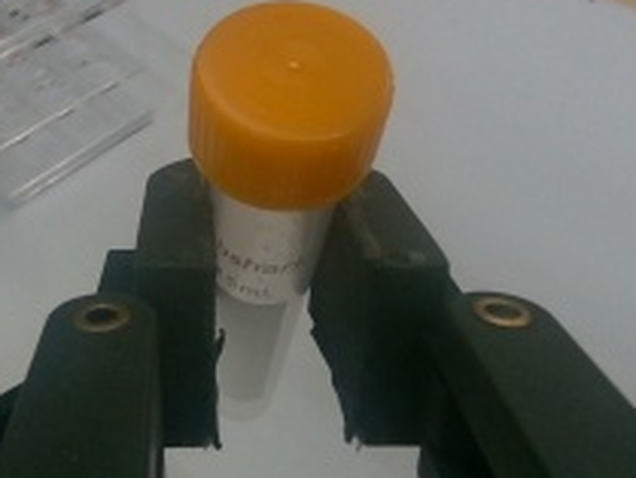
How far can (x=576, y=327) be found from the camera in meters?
0.258

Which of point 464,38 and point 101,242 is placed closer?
point 101,242

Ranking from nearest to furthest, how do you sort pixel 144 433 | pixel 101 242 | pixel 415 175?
1. pixel 144 433
2. pixel 101 242
3. pixel 415 175

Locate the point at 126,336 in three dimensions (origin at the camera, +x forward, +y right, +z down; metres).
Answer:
(0.067, -0.020, 0.010)

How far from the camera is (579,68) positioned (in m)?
0.348

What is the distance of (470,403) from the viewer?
6.9 centimetres

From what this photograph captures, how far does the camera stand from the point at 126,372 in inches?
2.44

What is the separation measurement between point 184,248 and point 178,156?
22.7cm

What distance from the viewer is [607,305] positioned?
26.5 centimetres

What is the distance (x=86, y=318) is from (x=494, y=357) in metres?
0.043

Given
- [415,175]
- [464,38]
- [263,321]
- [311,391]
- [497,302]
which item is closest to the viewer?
[497,302]

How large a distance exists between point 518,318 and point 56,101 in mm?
246

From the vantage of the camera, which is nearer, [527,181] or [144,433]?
[144,433]

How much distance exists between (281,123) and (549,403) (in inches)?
1.38

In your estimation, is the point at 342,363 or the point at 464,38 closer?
the point at 342,363

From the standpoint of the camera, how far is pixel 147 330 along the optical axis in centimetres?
6.9

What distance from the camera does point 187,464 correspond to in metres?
0.215

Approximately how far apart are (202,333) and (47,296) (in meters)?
0.194

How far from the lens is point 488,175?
0.989ft

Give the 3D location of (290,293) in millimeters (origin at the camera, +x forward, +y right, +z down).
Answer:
(97, -4, 8)

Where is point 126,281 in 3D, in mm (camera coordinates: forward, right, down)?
(84, -25, 6)

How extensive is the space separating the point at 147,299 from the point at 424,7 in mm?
337

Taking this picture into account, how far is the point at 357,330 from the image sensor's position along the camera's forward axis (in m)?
0.083
